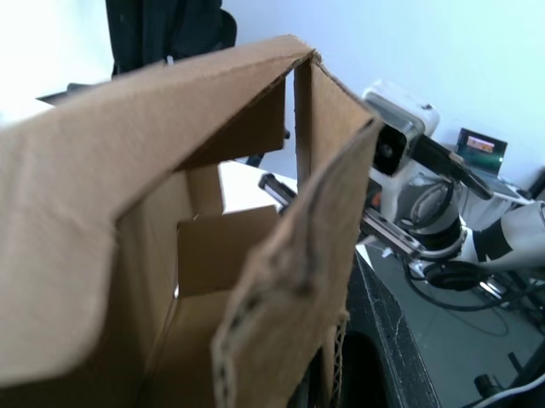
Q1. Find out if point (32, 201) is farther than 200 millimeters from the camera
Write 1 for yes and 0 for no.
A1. 0

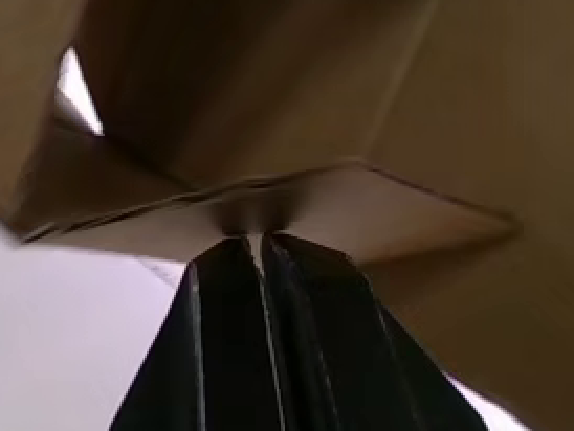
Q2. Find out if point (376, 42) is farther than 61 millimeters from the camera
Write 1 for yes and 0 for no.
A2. 1

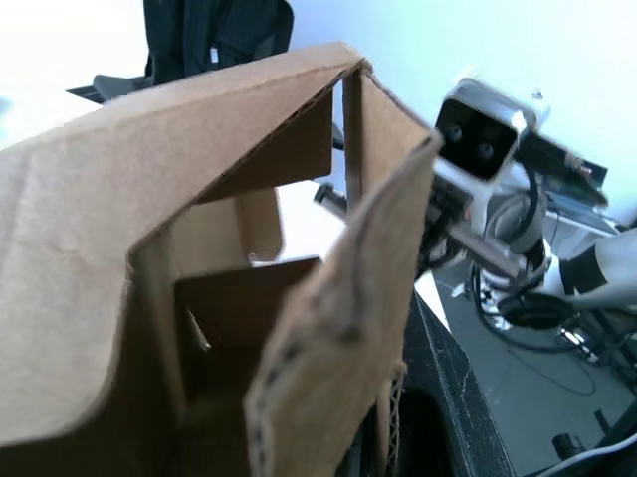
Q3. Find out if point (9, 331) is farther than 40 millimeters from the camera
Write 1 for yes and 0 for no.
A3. 1

